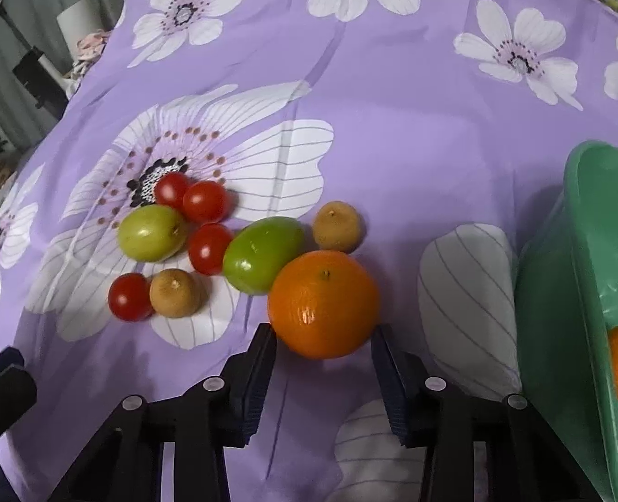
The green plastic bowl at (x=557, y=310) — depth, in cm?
roughly 6 cm

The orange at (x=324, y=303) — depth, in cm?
roughly 10 cm

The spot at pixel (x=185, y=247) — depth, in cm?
roughly 16 cm

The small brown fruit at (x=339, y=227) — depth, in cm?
roughly 14 cm

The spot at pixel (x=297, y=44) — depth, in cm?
roughly 30 cm

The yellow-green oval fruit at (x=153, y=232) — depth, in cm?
roughly 14 cm

